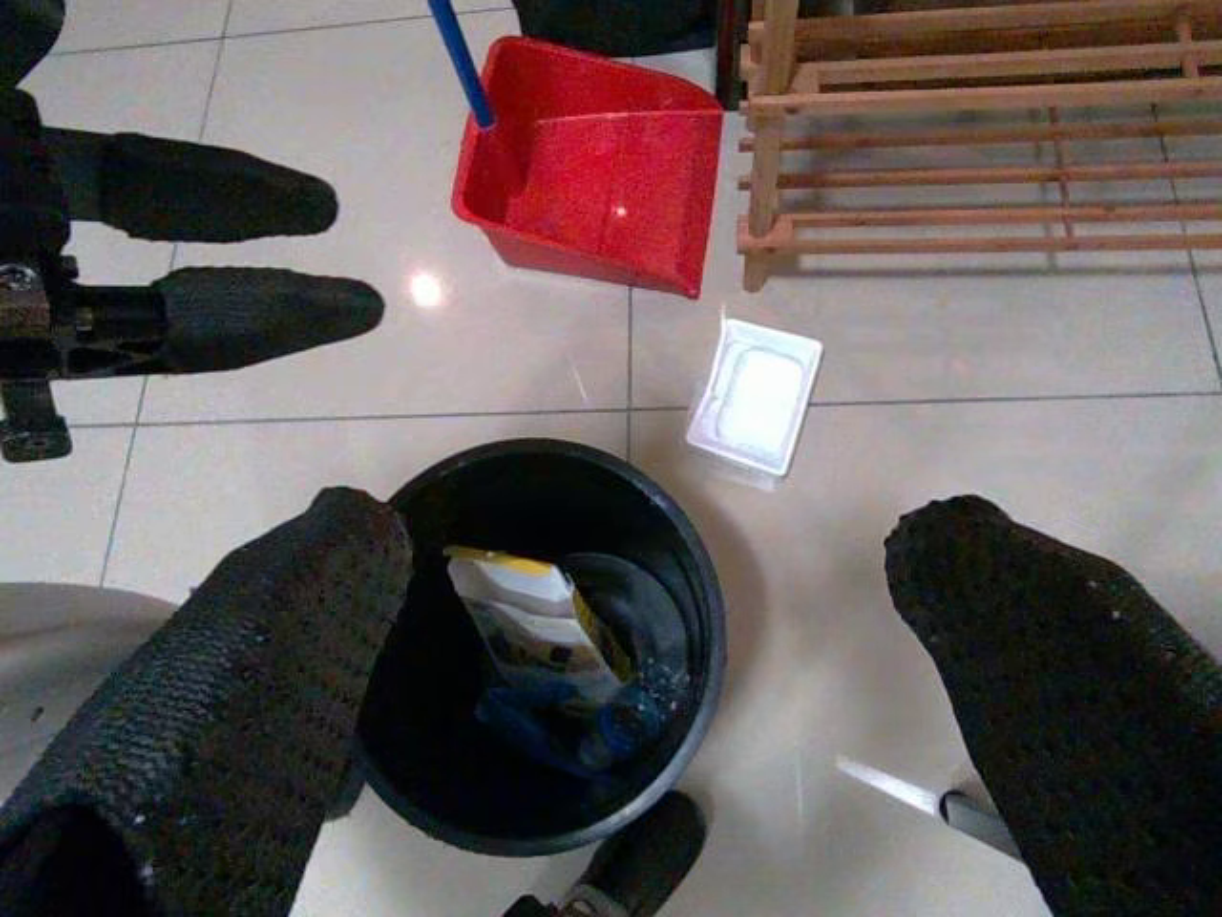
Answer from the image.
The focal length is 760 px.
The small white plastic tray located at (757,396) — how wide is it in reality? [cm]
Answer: 9.9 centimeters
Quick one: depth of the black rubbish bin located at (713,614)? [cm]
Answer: 46.4 centimeters
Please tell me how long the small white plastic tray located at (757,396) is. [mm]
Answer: 143 millimeters
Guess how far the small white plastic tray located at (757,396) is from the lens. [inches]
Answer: 29.2 inches
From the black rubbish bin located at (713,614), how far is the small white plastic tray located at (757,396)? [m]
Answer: 0.327 meters
